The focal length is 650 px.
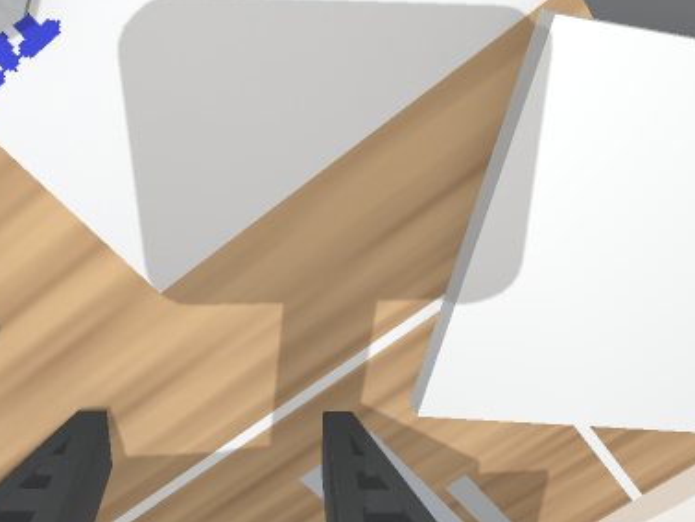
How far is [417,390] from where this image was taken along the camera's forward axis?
0.118 m

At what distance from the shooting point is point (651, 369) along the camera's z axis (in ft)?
0.404

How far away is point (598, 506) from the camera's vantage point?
0.146m

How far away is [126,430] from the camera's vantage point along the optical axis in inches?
4.37

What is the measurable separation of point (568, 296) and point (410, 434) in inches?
1.51

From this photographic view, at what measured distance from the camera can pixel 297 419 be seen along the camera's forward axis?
0.118 metres

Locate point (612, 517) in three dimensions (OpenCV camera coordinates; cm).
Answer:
(5.6, 5.4, 15.2)

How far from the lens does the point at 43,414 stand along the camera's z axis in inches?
4.16

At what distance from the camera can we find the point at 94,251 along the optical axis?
0.093 meters

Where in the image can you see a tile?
(651, 233)

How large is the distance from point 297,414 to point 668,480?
8.1 centimetres

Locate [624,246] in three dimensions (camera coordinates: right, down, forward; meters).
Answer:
(0.043, -0.003, 0.108)

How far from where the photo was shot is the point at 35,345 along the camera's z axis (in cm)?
9.9
